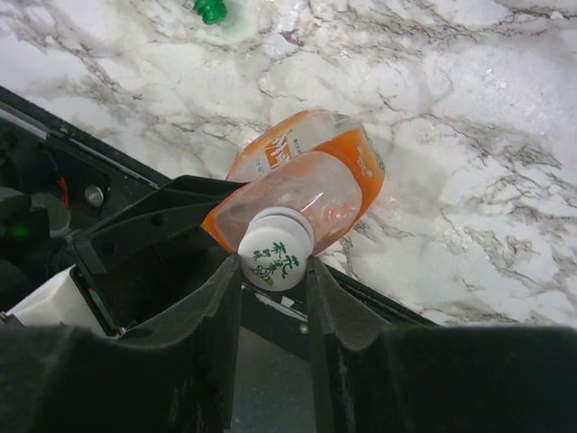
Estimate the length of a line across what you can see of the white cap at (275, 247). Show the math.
Actual span ~ 3.6 cm
Edge pixels: (262, 288), (289, 208)
Apparent span = sqrt((289 - 262)**2 + (288 - 208)**2) = 84 px
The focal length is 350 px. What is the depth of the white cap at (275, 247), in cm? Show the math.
Depth = focal length * actual span / apparent span = 350 * 3.6 / 84 = 15.0 cm
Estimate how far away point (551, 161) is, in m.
0.328
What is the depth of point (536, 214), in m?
0.345
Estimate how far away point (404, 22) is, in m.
0.326
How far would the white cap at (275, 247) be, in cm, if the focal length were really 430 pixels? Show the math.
Depth = focal length * actual span / apparent span = 430 * 3.6 / 84 = 18.4 cm
